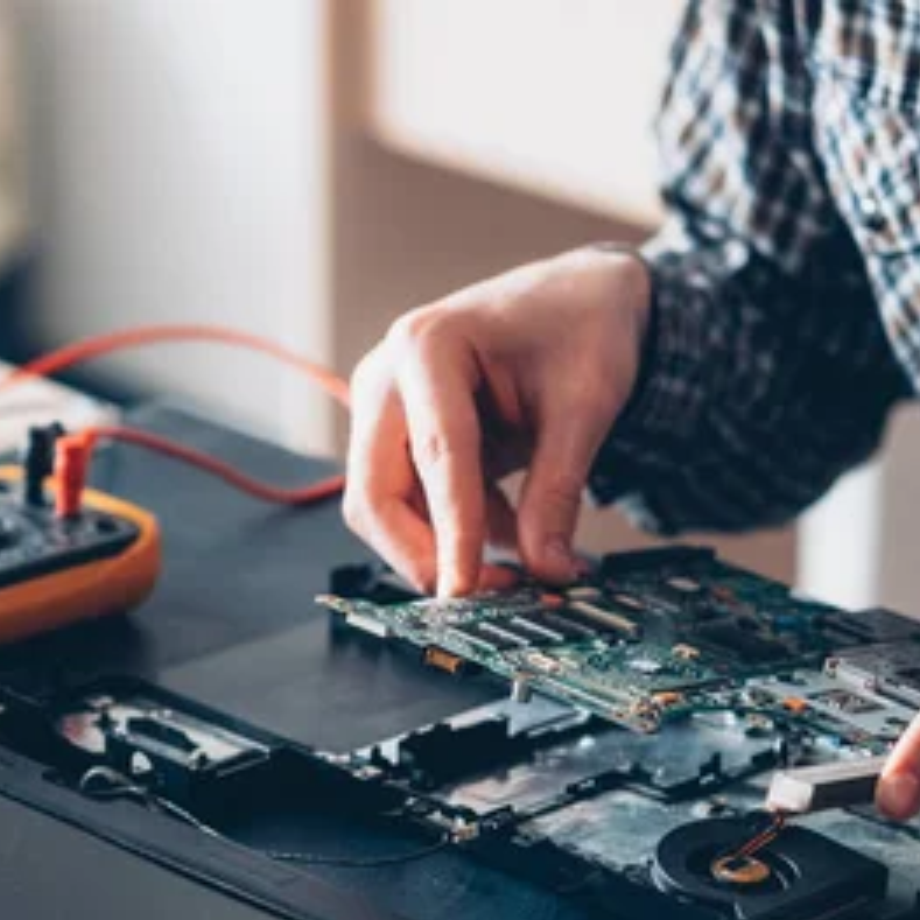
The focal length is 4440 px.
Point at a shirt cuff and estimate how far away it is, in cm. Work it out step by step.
Pixel: (659, 383)
Edges: (627, 508), (687, 260)
Size in pixels = sqrt((687 - 627)**2 + (508 - 260)**2) = 255 px
Real size ~ 8.5 cm
Depth = focal length * real size / size in pixels = 4440 * 8.5 / 255 = 148.0 cm
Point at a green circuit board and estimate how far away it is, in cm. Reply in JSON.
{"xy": [673, 648], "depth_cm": 123.3}
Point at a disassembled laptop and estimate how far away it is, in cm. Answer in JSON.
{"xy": [610, 760], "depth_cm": 124.0}
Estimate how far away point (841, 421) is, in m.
1.558
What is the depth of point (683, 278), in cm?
148.8
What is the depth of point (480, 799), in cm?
121.4
